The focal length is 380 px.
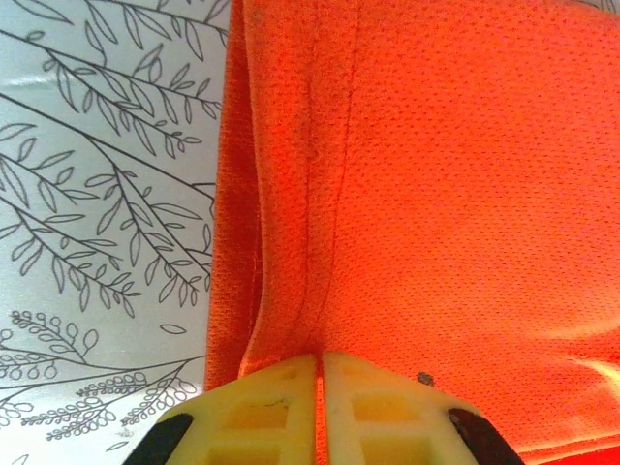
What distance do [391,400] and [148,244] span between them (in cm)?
5.8

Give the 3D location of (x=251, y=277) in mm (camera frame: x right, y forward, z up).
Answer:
(-13, 81, -9)

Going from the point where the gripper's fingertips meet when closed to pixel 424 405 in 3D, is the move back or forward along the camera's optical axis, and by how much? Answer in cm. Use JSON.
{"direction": "back", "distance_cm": 2.9}

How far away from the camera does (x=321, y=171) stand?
0.245 feet

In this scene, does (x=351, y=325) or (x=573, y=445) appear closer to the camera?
(x=351, y=325)

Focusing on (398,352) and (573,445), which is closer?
(398,352)

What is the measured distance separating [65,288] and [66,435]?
0.040 m

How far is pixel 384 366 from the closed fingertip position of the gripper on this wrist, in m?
0.016

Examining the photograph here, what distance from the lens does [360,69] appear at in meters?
0.071

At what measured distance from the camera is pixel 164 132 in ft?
0.240

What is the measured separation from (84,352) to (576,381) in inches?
5.12

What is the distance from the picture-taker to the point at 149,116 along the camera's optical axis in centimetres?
7.1

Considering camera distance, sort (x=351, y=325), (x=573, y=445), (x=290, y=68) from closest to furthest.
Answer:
1. (x=290, y=68)
2. (x=351, y=325)
3. (x=573, y=445)

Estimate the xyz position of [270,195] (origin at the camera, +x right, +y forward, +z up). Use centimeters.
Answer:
(-0.8, 7.2, 0.7)

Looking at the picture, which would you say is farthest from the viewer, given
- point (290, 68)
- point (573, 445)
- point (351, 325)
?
point (573, 445)

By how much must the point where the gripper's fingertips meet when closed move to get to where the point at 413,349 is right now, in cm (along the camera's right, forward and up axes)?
(2.3, 0.1, 0.5)

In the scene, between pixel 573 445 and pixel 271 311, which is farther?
pixel 573 445

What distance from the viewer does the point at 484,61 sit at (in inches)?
2.95

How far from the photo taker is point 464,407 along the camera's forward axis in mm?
64

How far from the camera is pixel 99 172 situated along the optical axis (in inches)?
2.85

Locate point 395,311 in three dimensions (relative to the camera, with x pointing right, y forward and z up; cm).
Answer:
(2.0, 9.0, -1.9)

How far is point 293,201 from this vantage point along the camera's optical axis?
7.4 centimetres

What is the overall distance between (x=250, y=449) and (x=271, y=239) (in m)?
0.036

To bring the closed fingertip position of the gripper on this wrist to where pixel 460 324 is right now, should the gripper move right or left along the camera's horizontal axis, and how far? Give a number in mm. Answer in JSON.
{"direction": "right", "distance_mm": 35}

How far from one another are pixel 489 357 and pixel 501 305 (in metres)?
0.016

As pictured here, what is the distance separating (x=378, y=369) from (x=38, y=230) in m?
0.074

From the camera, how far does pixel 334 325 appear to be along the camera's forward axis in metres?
0.086
